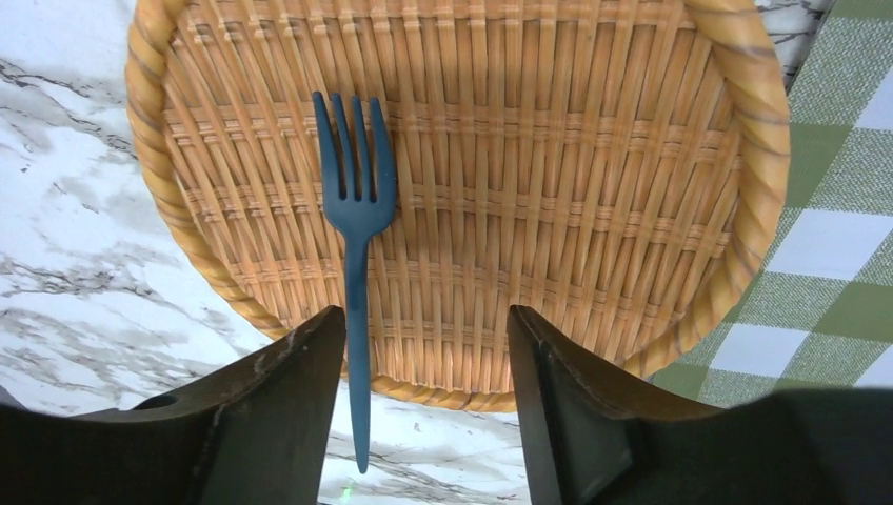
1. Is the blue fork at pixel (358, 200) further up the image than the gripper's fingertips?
yes
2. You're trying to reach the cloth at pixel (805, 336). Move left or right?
right
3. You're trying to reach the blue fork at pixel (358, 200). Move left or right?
left
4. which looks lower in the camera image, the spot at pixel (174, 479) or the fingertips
the spot at pixel (174, 479)
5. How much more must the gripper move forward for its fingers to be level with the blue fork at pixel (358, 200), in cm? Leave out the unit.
2.2
